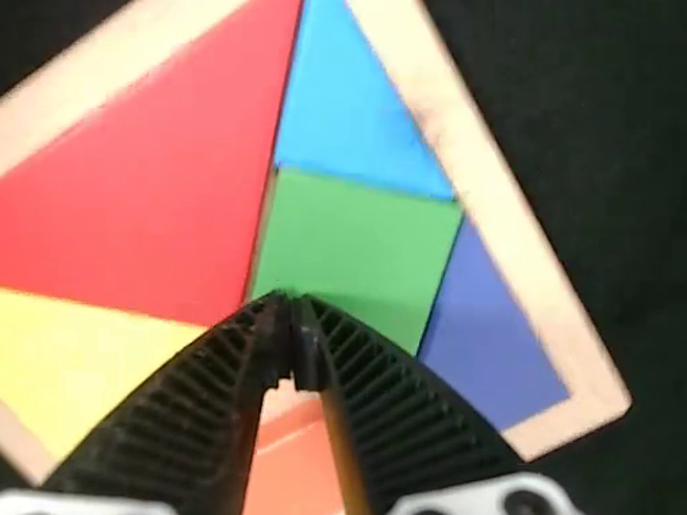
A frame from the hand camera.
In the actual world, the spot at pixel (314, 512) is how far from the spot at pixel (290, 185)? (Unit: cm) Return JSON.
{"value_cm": 7.8}

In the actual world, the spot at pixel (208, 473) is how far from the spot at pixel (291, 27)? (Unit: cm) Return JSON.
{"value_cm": 6.9}

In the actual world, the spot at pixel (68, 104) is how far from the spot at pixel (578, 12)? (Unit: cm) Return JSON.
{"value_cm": 8.8}

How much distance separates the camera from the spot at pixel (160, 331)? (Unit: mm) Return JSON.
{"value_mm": 122}

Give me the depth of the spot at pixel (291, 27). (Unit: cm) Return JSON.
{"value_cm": 9.9}

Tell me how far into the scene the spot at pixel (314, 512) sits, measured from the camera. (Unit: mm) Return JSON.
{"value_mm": 143}

